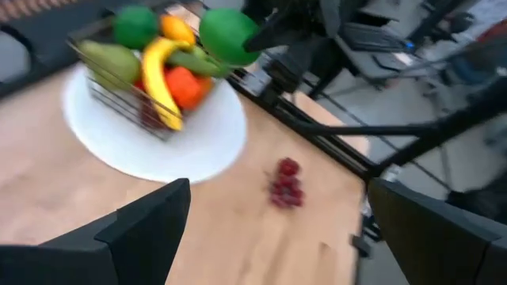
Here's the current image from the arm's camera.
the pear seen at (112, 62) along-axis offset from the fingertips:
34.2cm
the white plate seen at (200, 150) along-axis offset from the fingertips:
40.2cm
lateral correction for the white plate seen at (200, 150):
Left
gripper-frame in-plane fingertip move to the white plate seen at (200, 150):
Left 12.7cm, then down 13.8cm
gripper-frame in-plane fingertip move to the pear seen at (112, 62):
Left 24.7cm, then up 4.1cm
